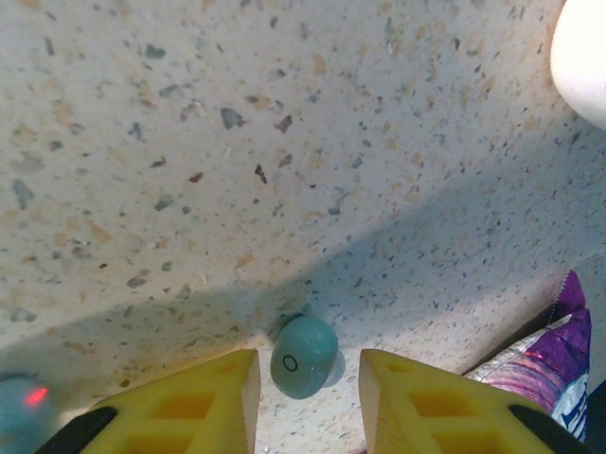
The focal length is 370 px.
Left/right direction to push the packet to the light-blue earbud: left.
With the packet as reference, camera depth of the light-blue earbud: closer.
